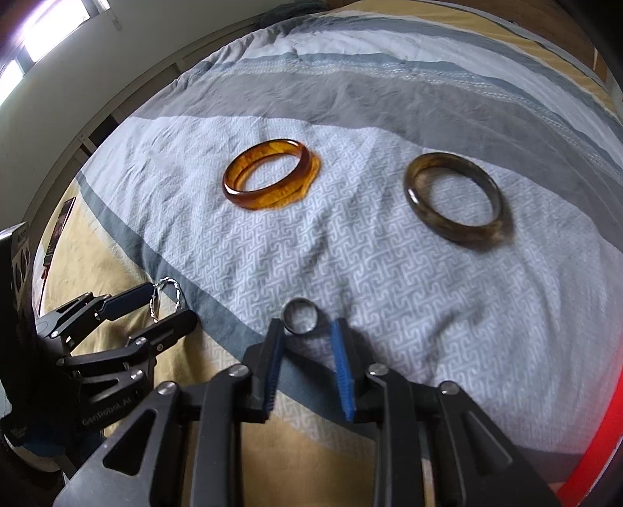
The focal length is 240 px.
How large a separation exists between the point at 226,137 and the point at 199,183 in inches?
2.83

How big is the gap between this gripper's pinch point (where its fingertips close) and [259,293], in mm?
37

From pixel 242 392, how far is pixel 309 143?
0.624 ft

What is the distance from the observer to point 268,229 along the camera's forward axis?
0.155 meters

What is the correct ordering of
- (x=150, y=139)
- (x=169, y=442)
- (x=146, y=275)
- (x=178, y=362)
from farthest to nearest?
(x=150, y=139)
(x=146, y=275)
(x=178, y=362)
(x=169, y=442)

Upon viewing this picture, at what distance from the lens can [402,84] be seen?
0.706 ft

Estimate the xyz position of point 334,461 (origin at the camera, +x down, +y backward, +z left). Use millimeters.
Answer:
(99, -89, -13)

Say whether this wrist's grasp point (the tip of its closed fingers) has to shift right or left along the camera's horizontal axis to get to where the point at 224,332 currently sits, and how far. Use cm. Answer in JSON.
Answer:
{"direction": "left", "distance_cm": 5.2}

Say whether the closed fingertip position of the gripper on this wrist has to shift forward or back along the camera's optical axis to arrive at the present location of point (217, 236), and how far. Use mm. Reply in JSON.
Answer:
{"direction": "forward", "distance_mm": 35}

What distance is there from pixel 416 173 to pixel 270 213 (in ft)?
0.342

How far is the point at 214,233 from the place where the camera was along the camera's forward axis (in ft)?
0.546

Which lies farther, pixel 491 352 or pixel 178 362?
pixel 178 362

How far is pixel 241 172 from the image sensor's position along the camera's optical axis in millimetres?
191

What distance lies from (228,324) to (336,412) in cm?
8.0

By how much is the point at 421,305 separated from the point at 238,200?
143 millimetres

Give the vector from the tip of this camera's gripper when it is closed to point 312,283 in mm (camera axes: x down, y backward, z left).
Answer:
(-25, -3, -1)

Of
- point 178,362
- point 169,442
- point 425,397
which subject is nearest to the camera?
point 169,442

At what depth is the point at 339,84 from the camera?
242 mm

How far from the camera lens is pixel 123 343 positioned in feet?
0.479

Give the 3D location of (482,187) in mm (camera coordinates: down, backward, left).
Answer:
(-53, -130, -123)

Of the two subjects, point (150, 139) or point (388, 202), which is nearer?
point (388, 202)

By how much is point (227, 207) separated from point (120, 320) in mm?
137

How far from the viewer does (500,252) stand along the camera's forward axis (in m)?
0.110

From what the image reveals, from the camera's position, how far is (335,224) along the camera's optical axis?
0.470ft

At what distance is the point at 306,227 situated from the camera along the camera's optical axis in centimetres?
14.8

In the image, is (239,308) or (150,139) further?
(150,139)

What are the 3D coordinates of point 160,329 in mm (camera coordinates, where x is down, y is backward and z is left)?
(42, -125, 93)
